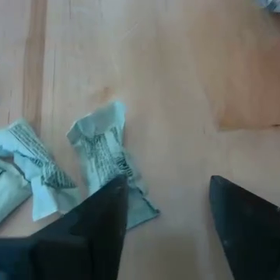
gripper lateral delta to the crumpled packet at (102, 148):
3 cm left
